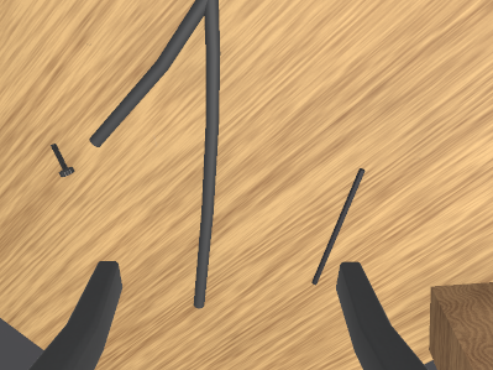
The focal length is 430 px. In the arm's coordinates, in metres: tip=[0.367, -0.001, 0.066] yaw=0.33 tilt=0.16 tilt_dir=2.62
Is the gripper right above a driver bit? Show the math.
Driver bit: pixel (339, 225)
Where the gripper would land: (249, 163)
Gap right in the image ≈ 0.046 m
Gap up in the image ≈ -0.030 m
Image right, in the arm's axes = (cos(yaw), sin(yaw)) = (cos(0.33), sin(0.33)) = (0.946, 0.324)
Image up, in the arm's axes = (-sin(yaw), cos(yaw)) = (-0.324, 0.946)
Move = gap right * image right + gap up * image up = 0.046 * (0.946, 0.324) + (-0.030) * (-0.324, 0.946) = (0.053, -0.013) m
Goal = tip + move = (0.367, -0.001) + (0.053, -0.013) = (0.420, -0.014) m
Distance to move = sqrt(0.053^2 + (-0.013)^2) = 0.055 m
Lined up (within 0.02 m)? 0.055 >= 0.02, so no
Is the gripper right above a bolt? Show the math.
Bolt: pixel (61, 160)
Where the gripper would land: (249, 163)
Gap right in the image ≈ -0.092 m
Gap up in the image ≈ -0.001 m
Image right, in the arm's axes = (cos(yaw), sin(yaw)) = (cos(0.33), sin(0.33)) = (0.946, 0.324)
Image up, in the arm's axes = (-sin(yaw), cos(yaw)) = (-0.324, 0.946)
Move = gap right * image right + gap up * image up = -0.092 * (0.946, 0.324) + (-0.001) * (-0.324, 0.946) = (-0.087, -0.031) m
Goal = tip + move = (0.367, -0.001) + (-0.087, -0.031) = (0.280, -0.032) m
Distance to move = sqrt((-0.087)^2 + (-0.031)^2) = 0.092 m
Lined up (within 0.02 m)? 0.092 >= 0.02, so no
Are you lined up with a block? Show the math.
Block: pixel (492, 353)
Where the gripper would land: (249, 163)
Gap right in the image ≈ 0.106 m
Gap up in the image ≈ -0.063 m
Image right, in the arm's axes = (cos(yaw), sin(yaw)) = (cos(0.33), sin(0.33)) = (0.946, 0.324)
Image up, in the arm's axes = (-sin(yaw), cos(yaw)) = (-0.324, 0.946)
Move = gap right * image right + gap up * image up = 0.106 * (0.946, 0.324) + (-0.063) * (-0.324, 0.946) = (0.121, -0.025) m
Goal = tip + move = (0.367, -0.001) + (0.121, -0.025) = (0.488, -0.026) m
Distance to move = sqrt(0.121^2 + (-0.025)^2) = 0.124 m
Lined up (within 0.02 m)? 0.124 >= 0.02, so no
